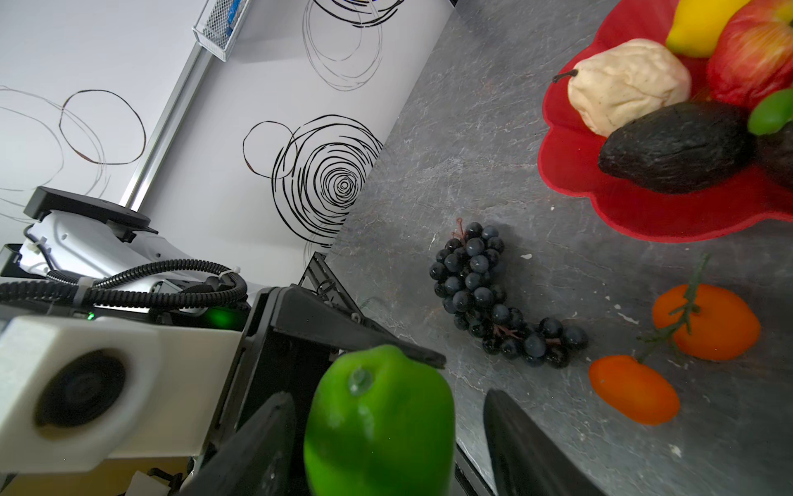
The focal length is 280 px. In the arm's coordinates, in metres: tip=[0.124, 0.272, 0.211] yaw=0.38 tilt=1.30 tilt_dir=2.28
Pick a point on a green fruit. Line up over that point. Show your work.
Green fruit: at (377, 420)
Where the gripper would land: (600, 444)
Error right in the image ≈ 0.011 m, after correcting for the viewing angle (in raw pixels, the point is left of the landing spot)
Error up in the image ≈ -0.007 m, after correcting for the viewing angle (in raw pixels, the point is above the landing spot)
Image right, in the arm's axes = (cos(yaw), sin(yaw)) = (cos(0.38), sin(0.38)) = (0.929, 0.371)
Image up, in the arm's axes = (-sin(yaw), cos(yaw)) = (-0.371, 0.929)
Move = error right · image right + error up · image up = 0.011 · (0.929, 0.371) + (-0.007) · (-0.371, 0.929) = (0.013, -0.002) m
New position = tip + move = (0.124, 0.272) + (0.013, -0.002) = (0.137, 0.270) m
Distance to move = √(0.013² + (-0.002)²) = 0.013 m
Lined up before moving (within 0.02 m)? 0.013 < 0.02, so yes
